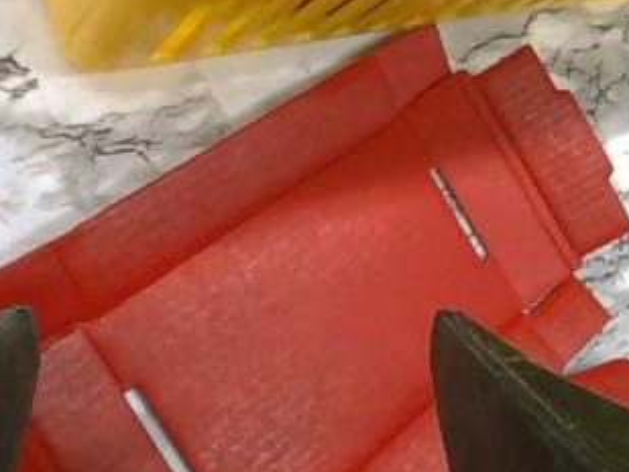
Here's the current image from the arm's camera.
Work out how far the surface at (172, 401) is from the camera's viewpoint. (Unit: cm) Reply in plain English. Depth: 20.5 cm.
Estimate depth: the surface at (332, 70). (Unit: cm) Reply in plain English. Estimated at 25.4 cm.
Determine whether the surface at (226, 330) is located at a distance greater than 12 cm from the camera. (Y/N) Y
